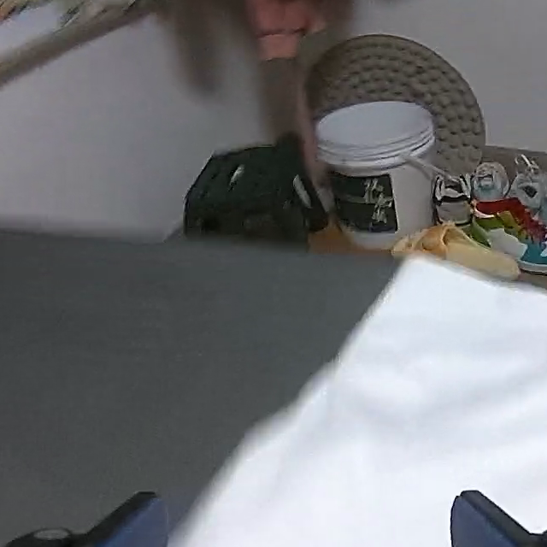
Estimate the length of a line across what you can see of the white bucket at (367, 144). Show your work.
Real size: about 19.5 cm
Opposite edges: (330, 180), (426, 170)
Apparent size = sqrt((426 - 330)^2 + (180 - 170)^2) = 97 px
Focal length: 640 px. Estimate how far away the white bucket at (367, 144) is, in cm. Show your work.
Depth = focal length * real size / apparent size = 640 * 19.5 / 97 = 128.7 cm
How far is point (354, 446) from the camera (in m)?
0.362
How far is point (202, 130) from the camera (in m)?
1.442
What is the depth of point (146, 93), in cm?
125.1
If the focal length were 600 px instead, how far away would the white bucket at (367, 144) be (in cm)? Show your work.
Depth = focal length * real size / apparent size = 600 * 19.5 / 97 = 120.6 cm
